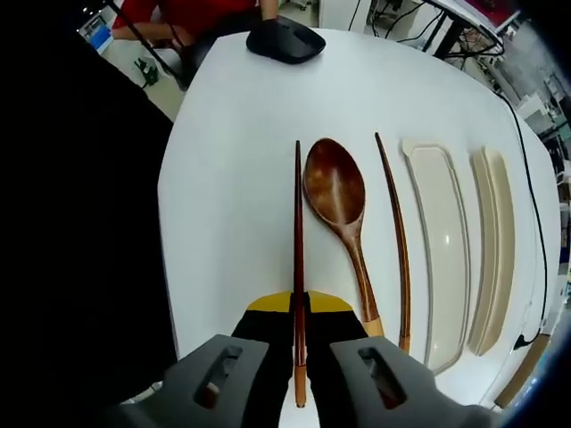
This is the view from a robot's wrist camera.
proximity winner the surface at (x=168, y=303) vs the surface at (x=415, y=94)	The surface at (x=168, y=303).
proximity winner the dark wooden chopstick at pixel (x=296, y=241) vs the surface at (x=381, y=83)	The dark wooden chopstick at pixel (x=296, y=241).
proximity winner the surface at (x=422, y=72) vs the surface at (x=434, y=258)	The surface at (x=434, y=258).
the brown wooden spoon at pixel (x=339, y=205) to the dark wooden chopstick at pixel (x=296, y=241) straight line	37 millimetres.
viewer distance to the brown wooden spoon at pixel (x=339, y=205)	121 millimetres.
